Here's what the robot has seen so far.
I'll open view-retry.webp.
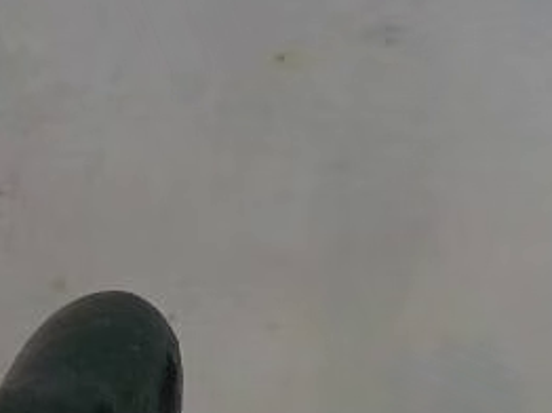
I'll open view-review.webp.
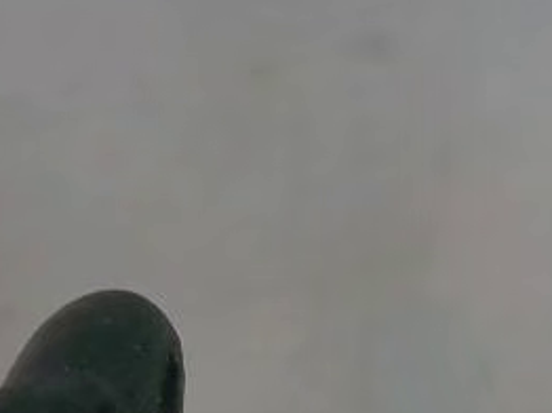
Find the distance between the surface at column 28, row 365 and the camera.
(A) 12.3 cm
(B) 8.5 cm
B
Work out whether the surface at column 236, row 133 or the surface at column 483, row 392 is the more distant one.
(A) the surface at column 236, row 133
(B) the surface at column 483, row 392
B
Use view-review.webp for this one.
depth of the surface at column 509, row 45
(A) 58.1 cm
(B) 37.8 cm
A
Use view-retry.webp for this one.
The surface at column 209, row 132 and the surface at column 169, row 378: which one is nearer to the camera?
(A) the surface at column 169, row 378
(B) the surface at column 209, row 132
A
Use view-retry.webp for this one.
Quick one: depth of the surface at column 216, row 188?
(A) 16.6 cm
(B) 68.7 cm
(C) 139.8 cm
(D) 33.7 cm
B
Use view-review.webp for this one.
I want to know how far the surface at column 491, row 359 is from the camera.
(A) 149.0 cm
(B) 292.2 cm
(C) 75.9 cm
C
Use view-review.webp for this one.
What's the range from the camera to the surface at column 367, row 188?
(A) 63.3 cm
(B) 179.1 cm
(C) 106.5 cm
A
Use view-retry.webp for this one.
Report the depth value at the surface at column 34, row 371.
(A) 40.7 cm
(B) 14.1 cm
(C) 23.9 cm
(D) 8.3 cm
D
